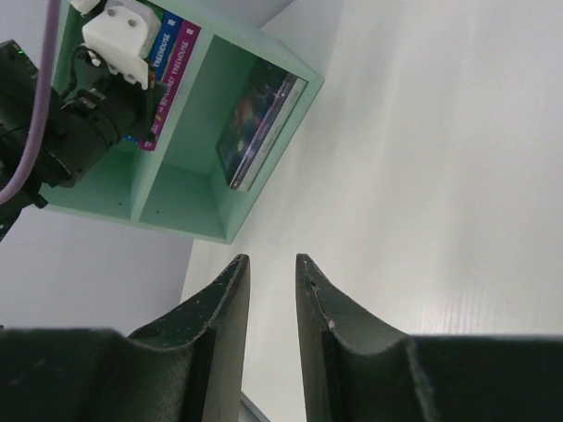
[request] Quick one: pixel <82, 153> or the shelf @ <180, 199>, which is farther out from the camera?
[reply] shelf @ <180, 199>
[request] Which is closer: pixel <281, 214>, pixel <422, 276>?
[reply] pixel <422, 276>
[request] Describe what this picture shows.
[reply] A tilted view shows a pale green shelf unit holding thin book-like items on a pale surface, with black robotic hardware and a purple cable at the left and two black gripper fingers at the bottom.
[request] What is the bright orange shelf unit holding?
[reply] The shelf unit is pale green, not orange; it holds book-like items.
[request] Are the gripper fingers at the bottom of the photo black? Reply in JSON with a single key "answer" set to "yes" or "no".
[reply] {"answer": "yes"}
